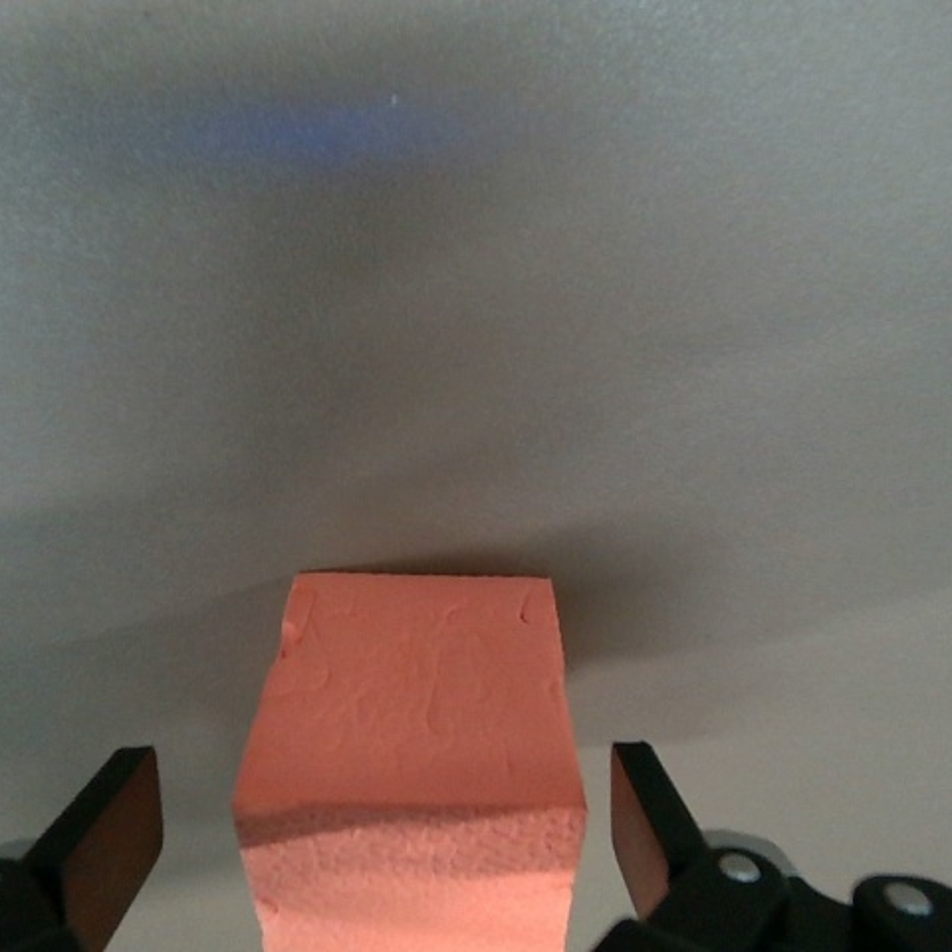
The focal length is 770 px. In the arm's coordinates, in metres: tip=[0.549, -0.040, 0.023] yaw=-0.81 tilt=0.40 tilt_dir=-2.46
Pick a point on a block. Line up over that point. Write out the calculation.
Block: pixel (413, 764)
Spot straight below the gripper: (386, 758)
Error right in the picture: about 0.007 m
Error up in the picture: about 0.026 m
Picture right, in the arm's axes = (cos(yaw), sin(yaw)) = (cos(-0.81), sin(-0.81)) = (0.689, -0.724)
Picture up, in the arm's axes = (-sin(yaw), cos(yaw)) = (0.724, 0.689)
Move = error right * picture right + error up * picture up = 0.007 * (0.689, -0.724) + 0.026 * (0.724, 0.689) = (0.024, 0.013) m
Goal = tip + move = (0.549, -0.040) + (0.024, 0.013) = (0.573, -0.027) m
Length of the move = sqrt(0.024^2 + 0.013^2) = 0.027 m
Lined up to begin with (within 0.02 m)? 0.027 >= 0.02, so no
